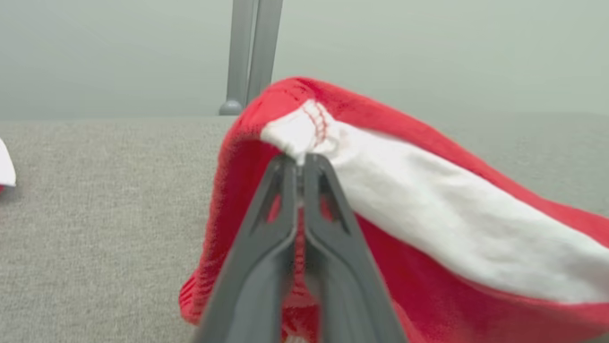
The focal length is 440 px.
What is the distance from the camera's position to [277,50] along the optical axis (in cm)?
71.1

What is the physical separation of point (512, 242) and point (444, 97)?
2.631 feet

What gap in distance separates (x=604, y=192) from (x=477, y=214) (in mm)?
371

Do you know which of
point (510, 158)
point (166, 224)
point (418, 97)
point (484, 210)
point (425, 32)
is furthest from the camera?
point (418, 97)

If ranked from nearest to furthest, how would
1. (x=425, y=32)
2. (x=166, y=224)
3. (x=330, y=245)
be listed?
(x=330, y=245), (x=166, y=224), (x=425, y=32)

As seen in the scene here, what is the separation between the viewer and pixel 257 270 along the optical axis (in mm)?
70

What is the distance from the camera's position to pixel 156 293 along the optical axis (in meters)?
0.23

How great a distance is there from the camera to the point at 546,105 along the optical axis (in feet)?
3.21

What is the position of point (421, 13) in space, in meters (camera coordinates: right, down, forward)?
(0.204, -0.275, 0.751)

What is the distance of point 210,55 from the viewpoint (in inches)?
26.72

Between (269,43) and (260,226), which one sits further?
(269,43)

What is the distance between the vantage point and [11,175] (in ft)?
0.87

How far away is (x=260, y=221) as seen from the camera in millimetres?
82

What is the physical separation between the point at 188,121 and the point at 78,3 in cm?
32.1

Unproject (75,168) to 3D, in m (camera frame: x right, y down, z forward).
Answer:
(-0.166, -0.002, 0.310)

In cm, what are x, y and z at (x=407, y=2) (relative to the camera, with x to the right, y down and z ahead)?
(17.5, -28.9, 73.1)

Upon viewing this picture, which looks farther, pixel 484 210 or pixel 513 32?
pixel 513 32

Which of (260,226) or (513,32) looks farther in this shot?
(513,32)

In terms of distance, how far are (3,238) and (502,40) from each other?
863mm

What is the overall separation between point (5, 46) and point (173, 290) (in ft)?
1.78

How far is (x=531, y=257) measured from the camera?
0.13 m

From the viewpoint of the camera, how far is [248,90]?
734 millimetres

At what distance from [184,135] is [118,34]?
1.104ft
